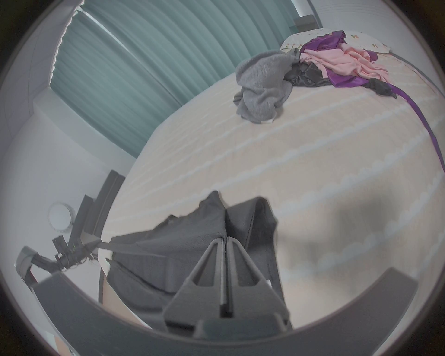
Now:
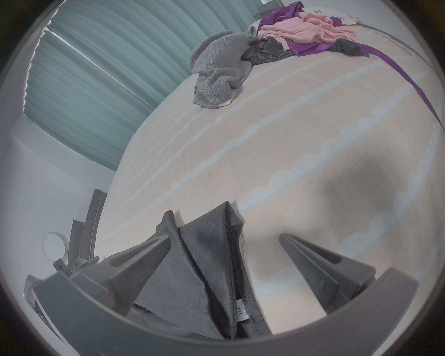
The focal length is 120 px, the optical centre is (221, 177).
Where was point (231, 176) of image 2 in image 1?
[272, 188]
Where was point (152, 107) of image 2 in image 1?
[181, 102]
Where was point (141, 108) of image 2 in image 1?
[170, 101]
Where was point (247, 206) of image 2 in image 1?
[283, 212]
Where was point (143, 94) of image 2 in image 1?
[174, 88]
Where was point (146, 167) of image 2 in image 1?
[179, 161]
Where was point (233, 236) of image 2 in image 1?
[271, 233]
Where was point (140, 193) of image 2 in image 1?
[173, 185]
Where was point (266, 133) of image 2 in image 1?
[302, 158]
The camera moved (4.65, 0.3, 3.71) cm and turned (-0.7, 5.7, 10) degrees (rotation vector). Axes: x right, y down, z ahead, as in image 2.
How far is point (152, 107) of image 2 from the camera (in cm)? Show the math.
In image 1: (181, 102)
Lens distortion: too large to triangulate
Depth by eye ≈ 124.1 cm
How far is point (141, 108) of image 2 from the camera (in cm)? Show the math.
In image 1: (170, 101)
Lens distortion: too large to triangulate
Depth by eye ≈ 121.2 cm
